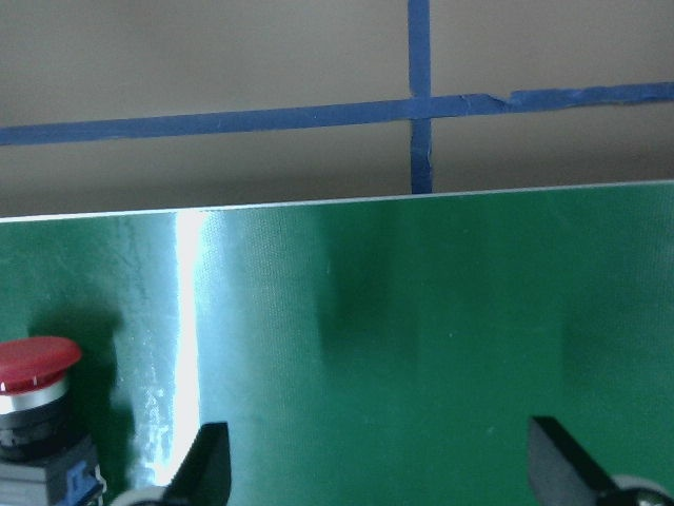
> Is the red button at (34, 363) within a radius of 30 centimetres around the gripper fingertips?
Yes.
